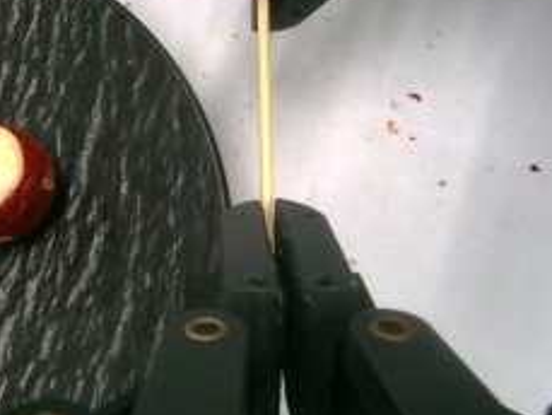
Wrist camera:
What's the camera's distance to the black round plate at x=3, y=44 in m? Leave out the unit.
0.152
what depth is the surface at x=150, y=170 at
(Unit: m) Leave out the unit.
0.140
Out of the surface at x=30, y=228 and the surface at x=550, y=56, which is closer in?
surface at x=30, y=228
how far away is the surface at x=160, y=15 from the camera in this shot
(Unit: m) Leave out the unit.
0.177
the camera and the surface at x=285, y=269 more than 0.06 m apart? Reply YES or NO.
YES
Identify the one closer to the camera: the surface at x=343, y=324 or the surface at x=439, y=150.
surface at x=343, y=324
